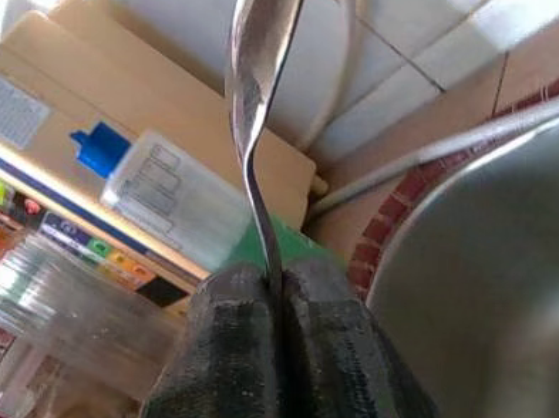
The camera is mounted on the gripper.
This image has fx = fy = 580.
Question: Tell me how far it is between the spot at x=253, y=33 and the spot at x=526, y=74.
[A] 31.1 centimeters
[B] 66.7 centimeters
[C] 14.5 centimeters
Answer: [A]

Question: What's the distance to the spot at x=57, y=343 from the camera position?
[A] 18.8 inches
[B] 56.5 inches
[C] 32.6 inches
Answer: [A]

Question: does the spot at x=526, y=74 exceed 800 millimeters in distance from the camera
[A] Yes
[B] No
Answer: [B]

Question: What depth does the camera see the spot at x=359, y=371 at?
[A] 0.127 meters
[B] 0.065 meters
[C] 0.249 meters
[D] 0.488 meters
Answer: [B]

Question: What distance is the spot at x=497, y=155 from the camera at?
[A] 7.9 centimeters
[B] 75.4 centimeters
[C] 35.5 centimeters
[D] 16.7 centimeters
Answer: [C]

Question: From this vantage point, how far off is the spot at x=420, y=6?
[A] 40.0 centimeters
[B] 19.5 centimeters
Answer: [A]

